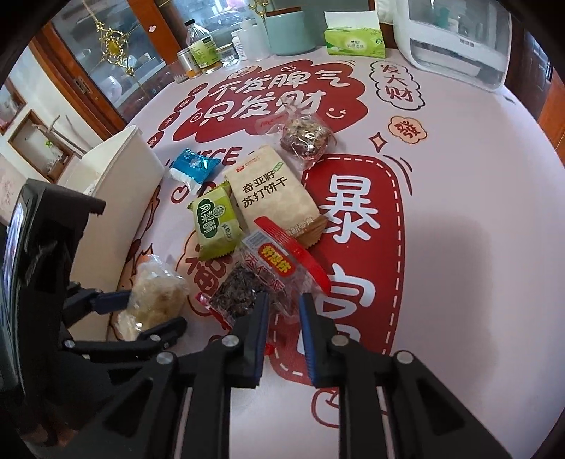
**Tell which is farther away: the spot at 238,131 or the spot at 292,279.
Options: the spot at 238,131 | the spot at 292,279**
the spot at 238,131

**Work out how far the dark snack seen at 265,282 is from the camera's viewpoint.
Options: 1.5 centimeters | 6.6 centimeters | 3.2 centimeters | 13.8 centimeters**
13.8 centimeters

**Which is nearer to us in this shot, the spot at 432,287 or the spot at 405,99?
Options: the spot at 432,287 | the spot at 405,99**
the spot at 432,287

